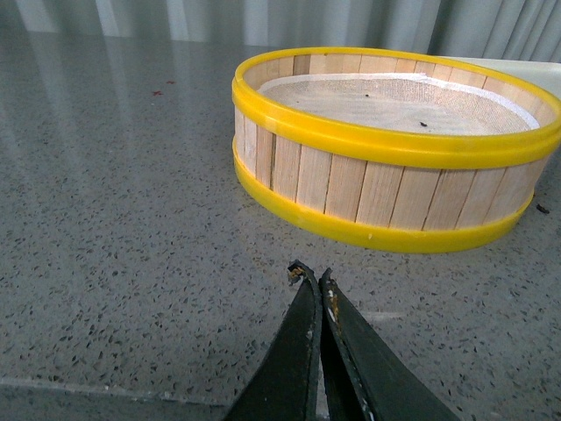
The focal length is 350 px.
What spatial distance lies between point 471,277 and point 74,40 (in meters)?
0.778

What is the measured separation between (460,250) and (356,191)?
0.072 m

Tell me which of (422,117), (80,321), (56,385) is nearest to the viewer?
(56,385)

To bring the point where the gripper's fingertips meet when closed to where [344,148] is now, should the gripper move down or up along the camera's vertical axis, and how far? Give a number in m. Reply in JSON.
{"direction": "up", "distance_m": 0.053}

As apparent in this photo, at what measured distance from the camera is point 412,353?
14.2cm

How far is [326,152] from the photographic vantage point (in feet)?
0.574

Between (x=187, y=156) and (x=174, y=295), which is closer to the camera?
(x=174, y=295)

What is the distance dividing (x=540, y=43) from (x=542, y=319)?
2.327 feet

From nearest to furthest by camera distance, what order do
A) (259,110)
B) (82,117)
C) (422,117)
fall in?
(259,110) → (422,117) → (82,117)

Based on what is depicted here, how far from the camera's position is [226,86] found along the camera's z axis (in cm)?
44.6

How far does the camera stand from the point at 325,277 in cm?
9.8

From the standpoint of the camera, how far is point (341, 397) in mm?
74

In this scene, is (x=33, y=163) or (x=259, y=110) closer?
(x=259, y=110)

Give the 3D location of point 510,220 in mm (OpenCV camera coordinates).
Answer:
(134, 3, 201)

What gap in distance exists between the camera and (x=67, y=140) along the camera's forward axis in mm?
293

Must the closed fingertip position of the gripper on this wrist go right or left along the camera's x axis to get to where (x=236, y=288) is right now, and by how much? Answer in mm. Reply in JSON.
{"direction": "left", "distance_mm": 30}

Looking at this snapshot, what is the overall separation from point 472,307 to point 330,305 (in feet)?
0.372

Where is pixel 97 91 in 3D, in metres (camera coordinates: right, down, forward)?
(-0.214, -0.145, 0.406)

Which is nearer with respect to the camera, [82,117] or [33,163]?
[33,163]

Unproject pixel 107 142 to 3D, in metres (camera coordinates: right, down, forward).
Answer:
(-0.146, -0.062, 0.293)

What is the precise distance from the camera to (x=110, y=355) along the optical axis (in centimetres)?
13.6

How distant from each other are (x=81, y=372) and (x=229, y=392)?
0.185 feet

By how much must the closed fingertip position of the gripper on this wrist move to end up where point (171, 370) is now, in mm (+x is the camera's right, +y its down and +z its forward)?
(-50, 37, 30)

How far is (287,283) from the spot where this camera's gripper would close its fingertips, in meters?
0.070

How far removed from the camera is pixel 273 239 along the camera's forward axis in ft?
0.651

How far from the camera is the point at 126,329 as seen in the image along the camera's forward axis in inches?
5.72

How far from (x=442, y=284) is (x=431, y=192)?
4.7cm
